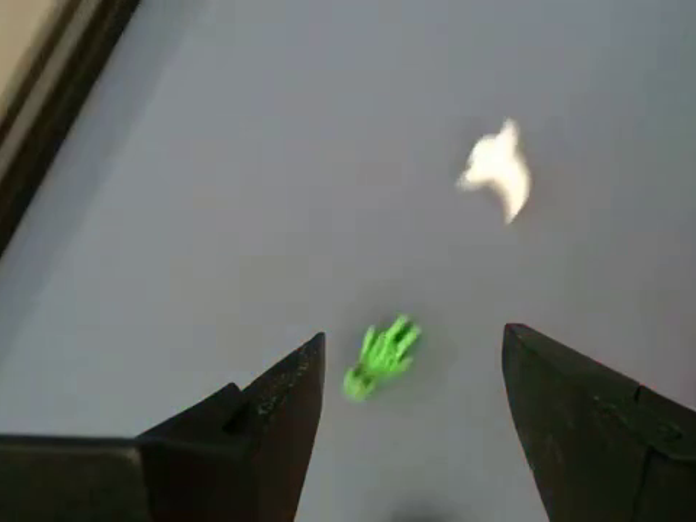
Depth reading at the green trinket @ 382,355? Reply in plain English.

Judging by eye, the green trinket @ 382,355 is 6.9 inches from the camera.

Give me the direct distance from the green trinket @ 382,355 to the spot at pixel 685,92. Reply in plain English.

The 3D distance between the green trinket @ 382,355 and the spot at pixel 685,92 comes to 6.3 inches.

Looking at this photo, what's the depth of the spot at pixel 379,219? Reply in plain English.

The distance between the lens and the spot at pixel 379,219 is 7.6 inches.

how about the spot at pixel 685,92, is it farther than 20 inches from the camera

nope

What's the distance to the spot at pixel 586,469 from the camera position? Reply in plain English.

Measured from the camera, the spot at pixel 586,469 is 2.7 inches away.

